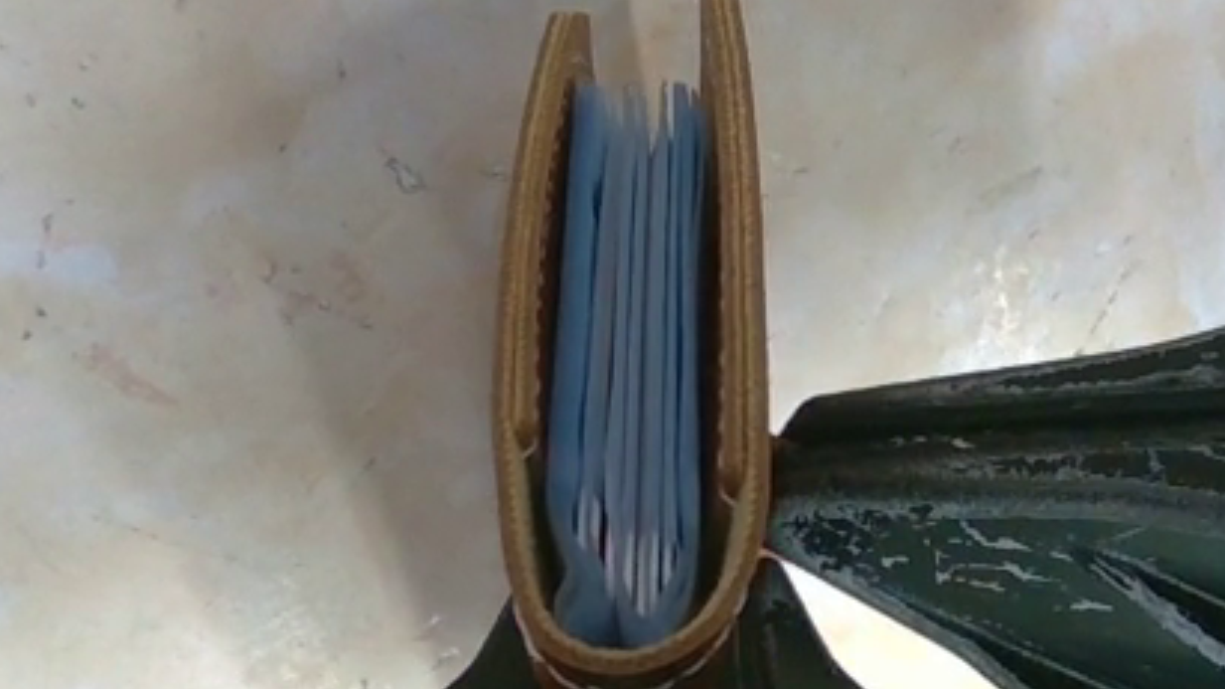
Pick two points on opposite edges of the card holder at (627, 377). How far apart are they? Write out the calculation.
Real size ≈ 2.1 cm
Opposite edges: (499, 499), (767, 499)
Size in pixels = 767 - 499 = 268 px
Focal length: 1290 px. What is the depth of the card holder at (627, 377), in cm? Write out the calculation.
Depth = focal length · real size / size in pixels = 1290 · 2.1 / 268 = 10.1 cm
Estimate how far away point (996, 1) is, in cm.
18.3
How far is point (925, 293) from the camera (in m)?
0.203
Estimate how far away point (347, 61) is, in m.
0.141
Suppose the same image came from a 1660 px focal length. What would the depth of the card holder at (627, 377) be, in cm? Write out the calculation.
Depth = focal length · real size / size in pixels = 1660 · 2.1 / 268 = 13.0 cm
